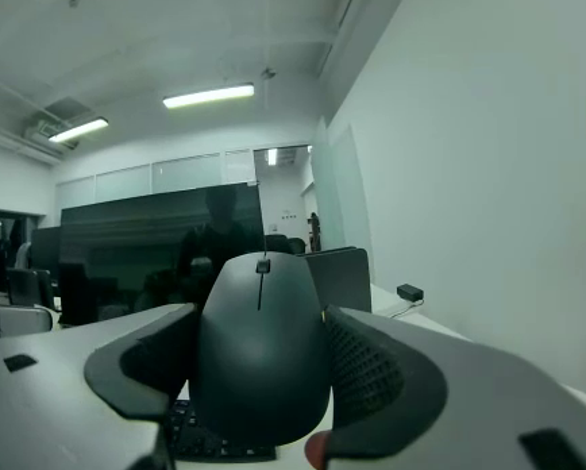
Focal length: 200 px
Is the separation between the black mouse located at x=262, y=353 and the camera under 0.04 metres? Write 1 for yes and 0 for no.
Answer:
0
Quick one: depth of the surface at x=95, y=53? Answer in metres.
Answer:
About 1.426 metres.
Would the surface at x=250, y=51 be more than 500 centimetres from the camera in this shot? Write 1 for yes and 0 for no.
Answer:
0
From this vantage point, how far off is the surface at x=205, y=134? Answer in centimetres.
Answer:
About 318.3 centimetres.
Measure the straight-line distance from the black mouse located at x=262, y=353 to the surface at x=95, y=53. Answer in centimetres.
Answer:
About 418.8 centimetres.
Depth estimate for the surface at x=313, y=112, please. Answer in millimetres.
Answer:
About 3446 millimetres.
